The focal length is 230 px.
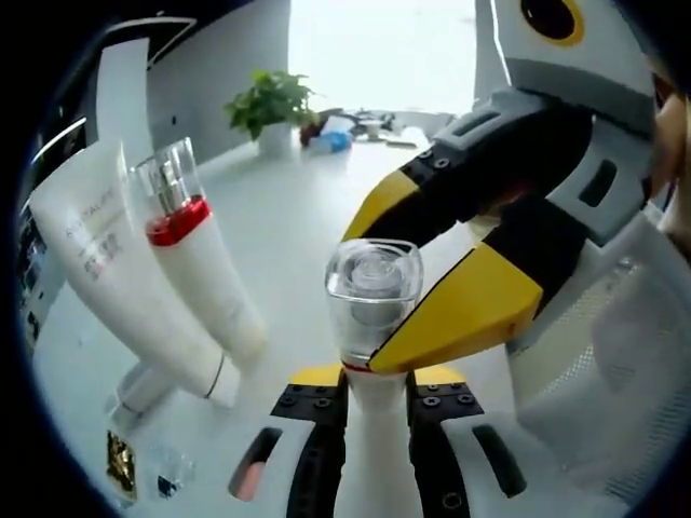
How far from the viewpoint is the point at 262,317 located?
0.197 meters

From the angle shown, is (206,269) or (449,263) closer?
(206,269)

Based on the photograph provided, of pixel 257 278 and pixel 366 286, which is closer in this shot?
pixel 366 286

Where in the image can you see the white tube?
[108, 270]

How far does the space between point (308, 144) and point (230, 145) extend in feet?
6.100

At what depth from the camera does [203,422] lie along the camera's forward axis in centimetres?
11.1

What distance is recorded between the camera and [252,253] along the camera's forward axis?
274 millimetres

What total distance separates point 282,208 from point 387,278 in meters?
0.357

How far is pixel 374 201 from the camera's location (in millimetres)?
86

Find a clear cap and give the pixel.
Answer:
[373,283]

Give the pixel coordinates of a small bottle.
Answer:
(135, 383)

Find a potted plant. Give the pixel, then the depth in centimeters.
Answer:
(265,103), 59.2 centimeters

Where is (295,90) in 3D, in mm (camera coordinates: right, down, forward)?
(-268, -646, 628)

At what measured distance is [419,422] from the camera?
6.4 centimetres

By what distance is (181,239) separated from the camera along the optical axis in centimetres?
8.8

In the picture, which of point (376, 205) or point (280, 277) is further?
point (280, 277)

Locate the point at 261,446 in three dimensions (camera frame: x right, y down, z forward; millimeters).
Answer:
(-30, 51, 44)

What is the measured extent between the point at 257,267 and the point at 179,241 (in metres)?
0.170

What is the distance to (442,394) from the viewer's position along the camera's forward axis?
0.253 feet

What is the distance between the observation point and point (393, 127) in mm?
1096

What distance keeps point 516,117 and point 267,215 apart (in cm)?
37.3
